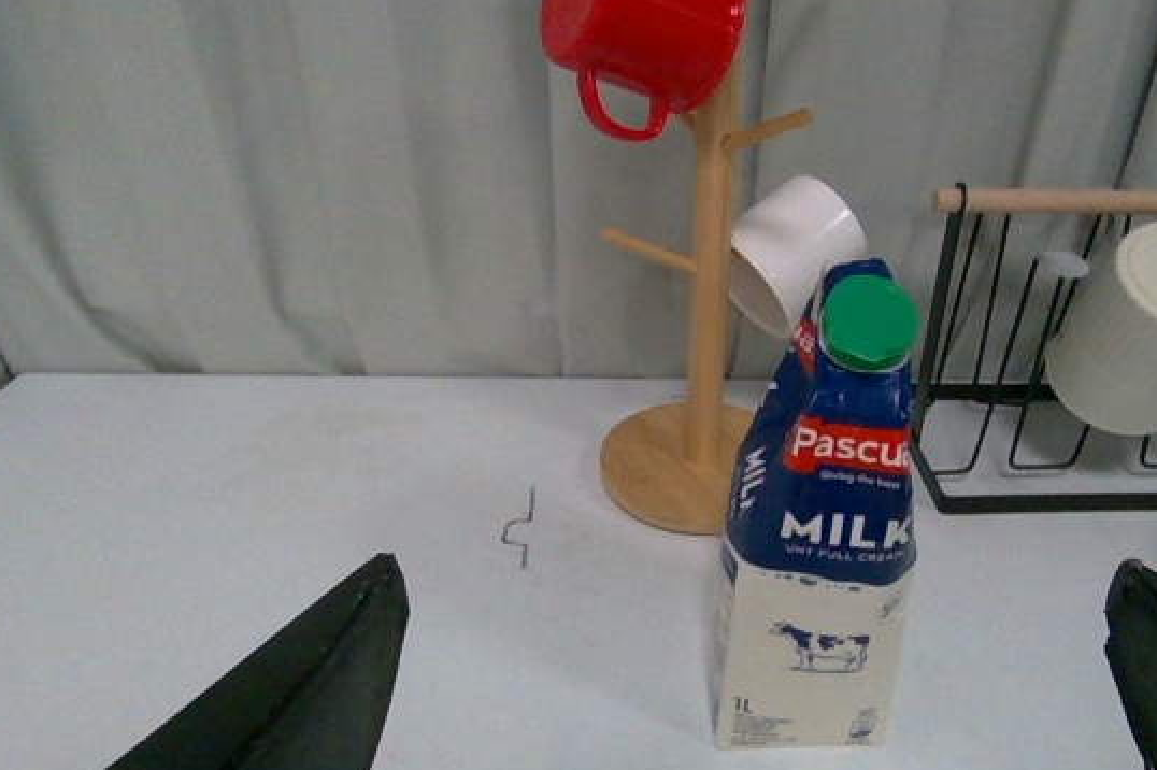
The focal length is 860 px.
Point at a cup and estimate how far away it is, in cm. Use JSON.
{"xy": [641, 16], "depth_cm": 36.0}
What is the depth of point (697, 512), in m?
0.49
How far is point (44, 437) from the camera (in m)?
0.57
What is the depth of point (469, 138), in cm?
51.9
